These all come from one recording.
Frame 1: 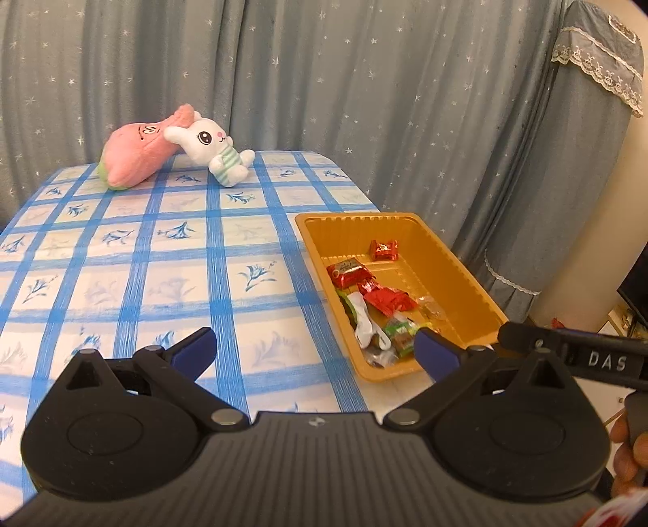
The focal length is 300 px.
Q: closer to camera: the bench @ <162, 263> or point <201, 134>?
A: the bench @ <162, 263>
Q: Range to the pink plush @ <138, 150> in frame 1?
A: approx. 49.4 cm
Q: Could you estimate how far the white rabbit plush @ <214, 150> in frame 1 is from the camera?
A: approx. 54.1 cm
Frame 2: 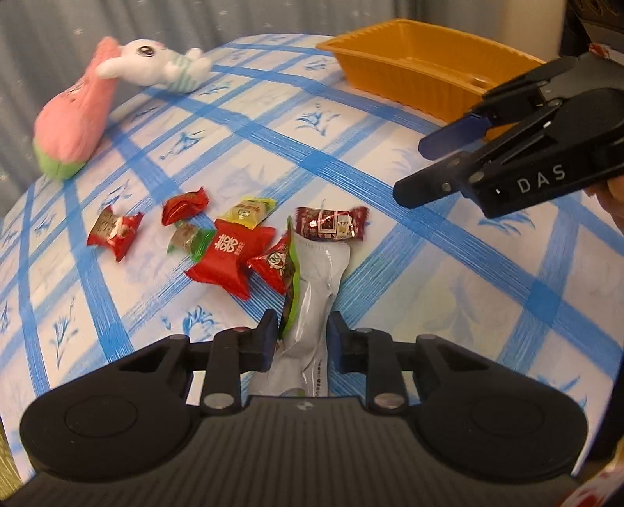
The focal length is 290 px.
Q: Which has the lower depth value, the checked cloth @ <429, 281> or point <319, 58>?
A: the checked cloth @ <429, 281>
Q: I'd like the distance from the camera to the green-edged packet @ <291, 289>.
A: approx. 15.4 cm
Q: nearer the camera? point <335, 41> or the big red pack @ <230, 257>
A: the big red pack @ <230, 257>
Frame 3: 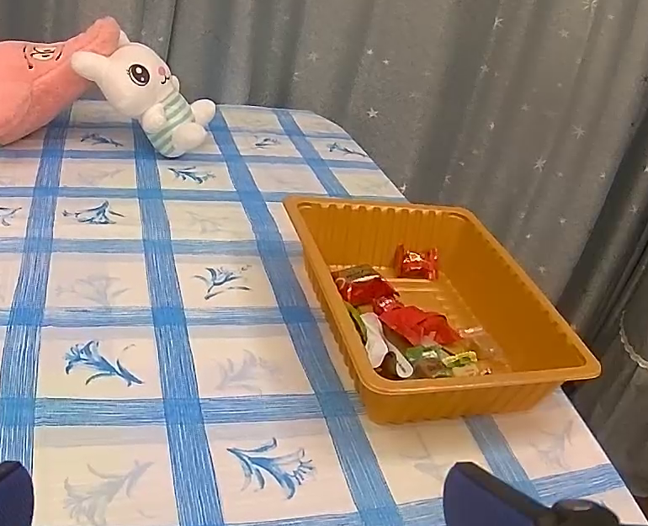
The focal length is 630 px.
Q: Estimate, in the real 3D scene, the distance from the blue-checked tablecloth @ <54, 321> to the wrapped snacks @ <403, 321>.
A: approx. 29.4 cm
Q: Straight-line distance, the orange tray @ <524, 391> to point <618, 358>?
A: approx. 111.6 cm
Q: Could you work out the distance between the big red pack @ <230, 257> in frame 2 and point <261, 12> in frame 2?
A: approx. 84.0 cm
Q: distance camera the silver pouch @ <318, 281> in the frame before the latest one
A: approx. 15.8 cm
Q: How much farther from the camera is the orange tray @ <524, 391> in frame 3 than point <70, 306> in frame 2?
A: 25.8 cm
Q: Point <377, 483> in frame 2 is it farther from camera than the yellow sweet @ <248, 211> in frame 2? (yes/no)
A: no
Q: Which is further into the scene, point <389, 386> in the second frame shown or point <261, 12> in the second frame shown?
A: point <261, 12> in the second frame shown
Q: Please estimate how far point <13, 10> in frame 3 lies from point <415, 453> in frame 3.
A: approx. 90.9 cm
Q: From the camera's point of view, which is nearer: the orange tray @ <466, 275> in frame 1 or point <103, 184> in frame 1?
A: the orange tray @ <466, 275> in frame 1
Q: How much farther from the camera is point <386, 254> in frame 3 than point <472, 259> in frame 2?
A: 47.4 cm
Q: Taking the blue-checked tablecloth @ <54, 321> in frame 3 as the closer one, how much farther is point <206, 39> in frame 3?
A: approx. 48.3 cm
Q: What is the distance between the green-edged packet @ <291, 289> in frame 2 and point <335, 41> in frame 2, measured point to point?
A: approx. 32.0 cm
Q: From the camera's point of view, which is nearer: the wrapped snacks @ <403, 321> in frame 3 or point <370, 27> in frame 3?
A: the wrapped snacks @ <403, 321> in frame 3
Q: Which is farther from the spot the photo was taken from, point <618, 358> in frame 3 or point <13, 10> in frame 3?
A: point <618, 358> in frame 3
